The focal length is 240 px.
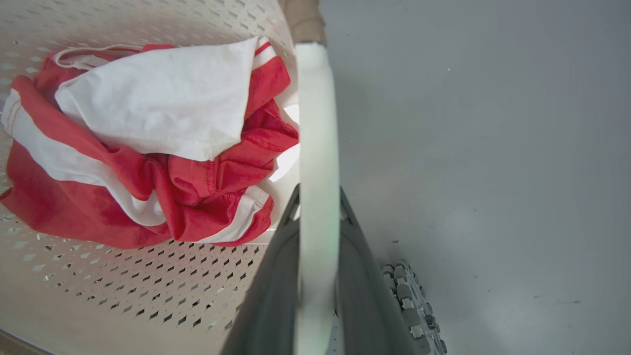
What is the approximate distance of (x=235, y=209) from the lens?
19.9 centimetres

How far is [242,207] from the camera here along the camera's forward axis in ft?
0.656
